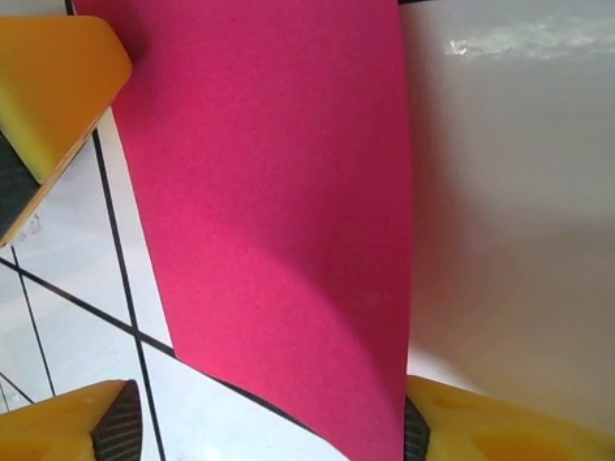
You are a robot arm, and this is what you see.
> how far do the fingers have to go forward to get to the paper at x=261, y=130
Around 3.8 cm
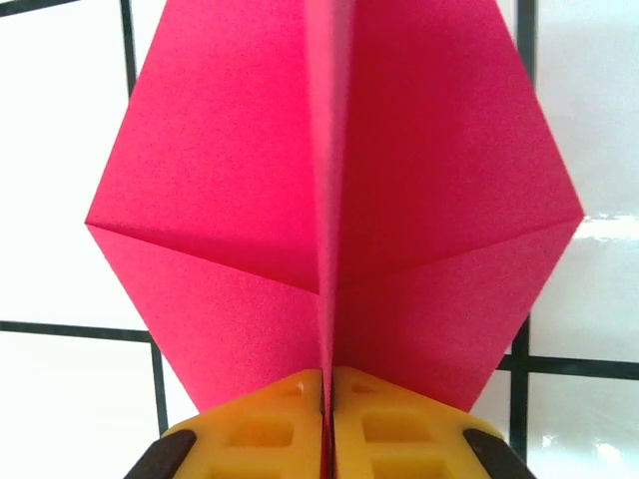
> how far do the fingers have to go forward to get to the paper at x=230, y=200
Around 0.8 cm
